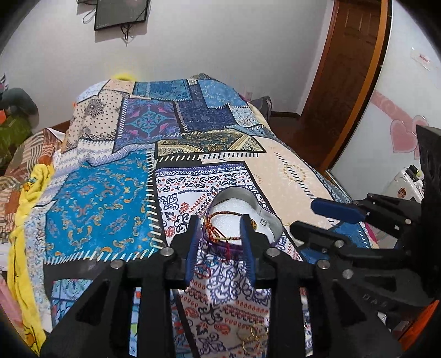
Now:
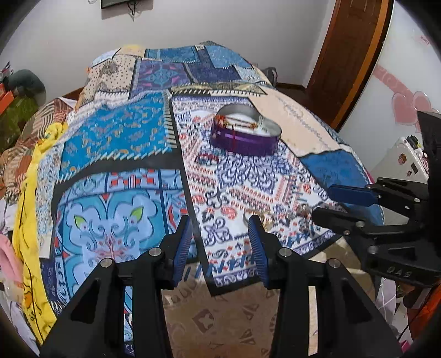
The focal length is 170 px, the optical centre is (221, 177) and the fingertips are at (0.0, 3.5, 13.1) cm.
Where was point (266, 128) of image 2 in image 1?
[265, 221]
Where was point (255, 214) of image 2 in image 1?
[248, 327]
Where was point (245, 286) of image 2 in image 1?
out of view
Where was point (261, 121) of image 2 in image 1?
[260, 209]
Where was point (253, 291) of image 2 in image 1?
out of view
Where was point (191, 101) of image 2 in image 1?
[178, 175]
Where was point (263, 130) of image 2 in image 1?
[262, 222]
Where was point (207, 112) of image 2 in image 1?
[196, 193]
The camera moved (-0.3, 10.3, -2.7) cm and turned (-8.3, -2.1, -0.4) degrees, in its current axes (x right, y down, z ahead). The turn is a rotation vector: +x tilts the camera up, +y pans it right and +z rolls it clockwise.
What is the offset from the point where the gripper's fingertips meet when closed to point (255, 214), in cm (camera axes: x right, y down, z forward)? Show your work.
Match in image 1: (248, 327)
Lens distortion: too large to triangulate
Depth ~ 17.5 cm
Right of the camera ~ 3.7 cm
Down from the camera ~ 3.9 cm
From the fingertips = (right, down, depth) - fingertips = (3.7, 3.9, 17.5) - (0.0, 3.5, 13.1) = (3.7, 0.4, 4.4) cm
Is that point where the fingertips would close? no
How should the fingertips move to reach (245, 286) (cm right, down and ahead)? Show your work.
Match in image 1: out of view, so can't triangulate
Depth ~ 11.7 cm
Right of the camera ~ 2.0 cm
Down from the camera ~ 8.9 cm
From the fingertips = (right, down, depth) - fingertips = (2.0, 8.9, 11.7) - (0.0, 3.5, 13.1) = (2.0, 5.4, -1.4) cm
Is that point where the fingertips would close? no
